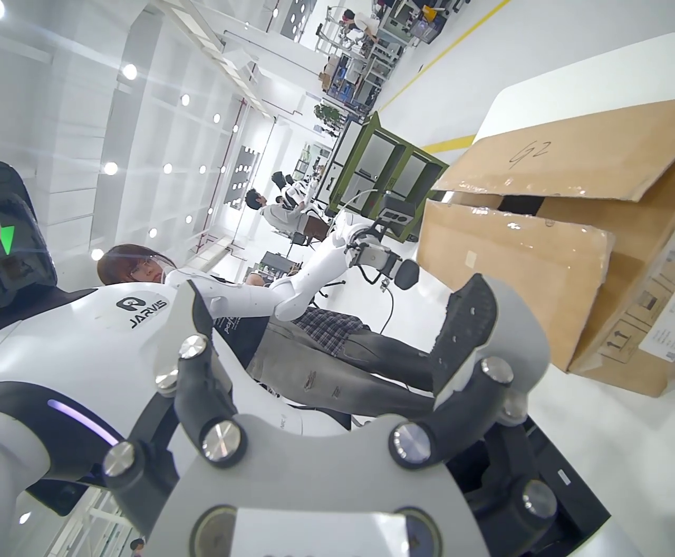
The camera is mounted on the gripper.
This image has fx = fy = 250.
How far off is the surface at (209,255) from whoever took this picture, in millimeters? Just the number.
6066

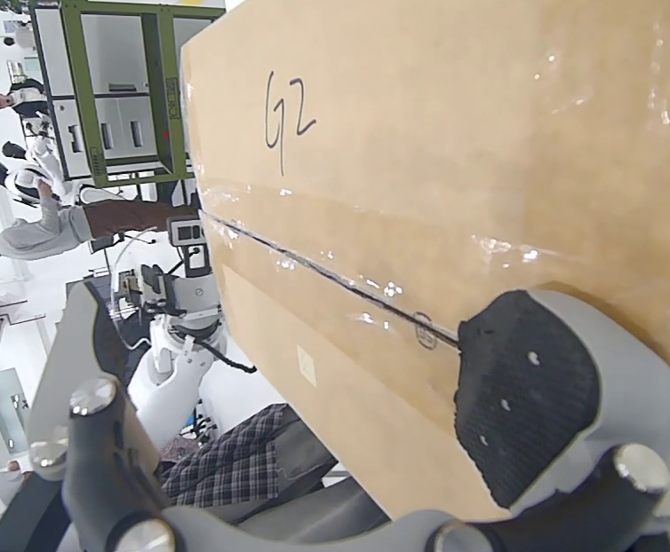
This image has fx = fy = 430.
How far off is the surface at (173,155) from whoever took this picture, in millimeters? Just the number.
1681

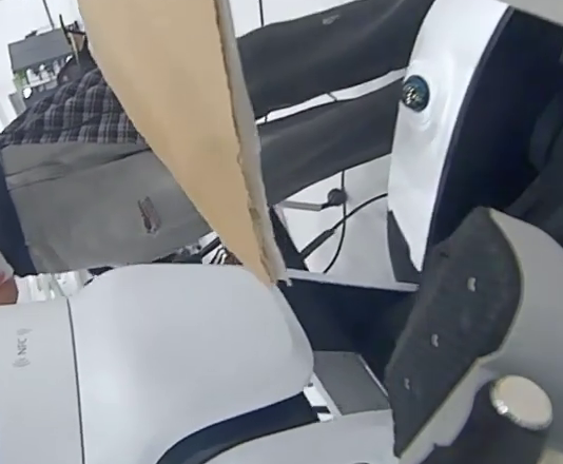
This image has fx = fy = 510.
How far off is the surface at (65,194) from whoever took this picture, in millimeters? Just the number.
842

